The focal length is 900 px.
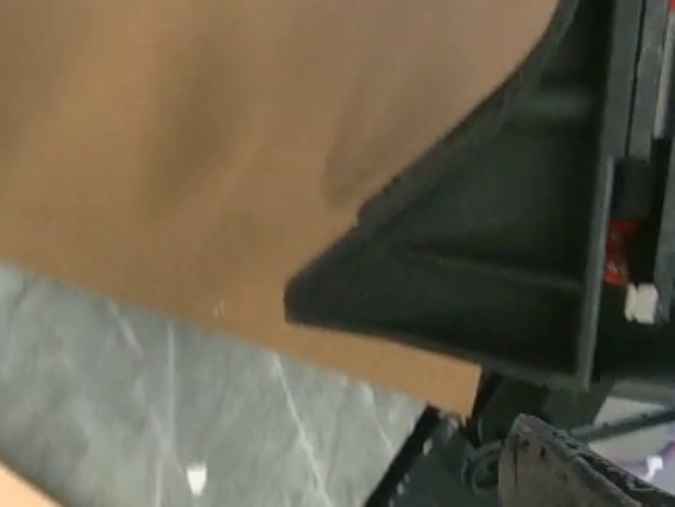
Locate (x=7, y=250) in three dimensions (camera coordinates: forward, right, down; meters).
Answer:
(0.261, -0.098, -0.001)

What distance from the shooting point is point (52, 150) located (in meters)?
0.272

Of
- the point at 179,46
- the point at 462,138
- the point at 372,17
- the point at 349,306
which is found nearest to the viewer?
the point at 462,138

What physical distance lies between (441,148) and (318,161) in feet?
0.429

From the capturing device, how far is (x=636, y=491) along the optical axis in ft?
0.355

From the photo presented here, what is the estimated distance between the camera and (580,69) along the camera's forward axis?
19.6 cm

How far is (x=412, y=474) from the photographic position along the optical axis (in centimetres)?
37.6

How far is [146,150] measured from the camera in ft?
0.961

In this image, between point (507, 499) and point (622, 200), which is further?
point (622, 200)

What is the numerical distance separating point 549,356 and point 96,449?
151 mm

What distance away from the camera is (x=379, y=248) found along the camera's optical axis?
0.741ft

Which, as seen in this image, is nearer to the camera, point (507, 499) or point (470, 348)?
point (507, 499)

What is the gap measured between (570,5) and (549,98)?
0.020 metres

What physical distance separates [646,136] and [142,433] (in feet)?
0.607

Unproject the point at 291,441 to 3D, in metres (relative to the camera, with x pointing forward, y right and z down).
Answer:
(0.335, -0.018, 0.071)

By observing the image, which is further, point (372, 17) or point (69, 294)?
point (372, 17)

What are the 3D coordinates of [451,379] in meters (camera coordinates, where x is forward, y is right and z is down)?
(0.385, 0.048, 0.054)

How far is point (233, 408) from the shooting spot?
12.50 inches

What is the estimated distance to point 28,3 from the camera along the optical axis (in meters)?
0.268

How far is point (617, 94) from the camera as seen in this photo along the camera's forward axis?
0.187 metres

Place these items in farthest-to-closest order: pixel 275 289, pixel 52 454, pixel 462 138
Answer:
pixel 275 289, pixel 52 454, pixel 462 138
